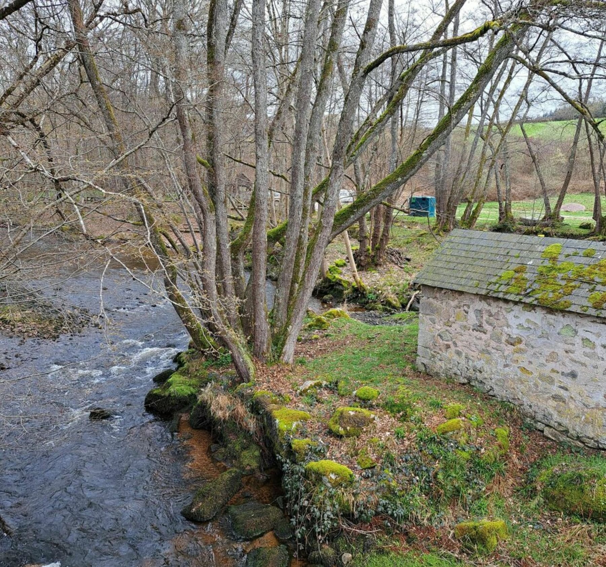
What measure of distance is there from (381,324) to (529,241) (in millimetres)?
6304

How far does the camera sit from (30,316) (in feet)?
41.5

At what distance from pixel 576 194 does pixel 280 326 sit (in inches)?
1039

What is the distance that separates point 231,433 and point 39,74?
6683mm

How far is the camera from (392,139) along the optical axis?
15625 millimetres

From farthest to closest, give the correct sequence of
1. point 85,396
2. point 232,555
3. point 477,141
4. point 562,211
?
point 562,211
point 477,141
point 85,396
point 232,555

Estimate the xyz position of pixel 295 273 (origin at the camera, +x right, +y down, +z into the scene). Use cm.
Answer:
(-17, -22, 936)

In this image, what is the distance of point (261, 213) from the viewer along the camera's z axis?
8422 millimetres

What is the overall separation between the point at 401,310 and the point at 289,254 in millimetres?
7237

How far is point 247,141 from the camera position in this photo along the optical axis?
12.6 m

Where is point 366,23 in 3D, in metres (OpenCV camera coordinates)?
(1.19, -4.86, 7.84)

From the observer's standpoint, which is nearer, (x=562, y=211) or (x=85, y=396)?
(x=85, y=396)

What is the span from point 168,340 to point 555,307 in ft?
33.5

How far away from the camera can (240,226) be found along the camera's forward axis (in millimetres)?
23375

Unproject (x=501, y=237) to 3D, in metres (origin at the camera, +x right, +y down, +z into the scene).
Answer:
(3.68, -0.85, 7.78)

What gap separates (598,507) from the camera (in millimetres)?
5027

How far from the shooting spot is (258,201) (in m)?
8.44

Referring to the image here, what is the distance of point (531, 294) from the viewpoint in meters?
6.45

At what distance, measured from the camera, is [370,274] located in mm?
17562

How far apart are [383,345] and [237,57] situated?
371 inches

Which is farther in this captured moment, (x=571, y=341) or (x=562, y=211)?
(x=562, y=211)

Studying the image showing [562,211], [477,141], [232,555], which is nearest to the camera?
[232,555]

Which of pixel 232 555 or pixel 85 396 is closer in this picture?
pixel 232 555
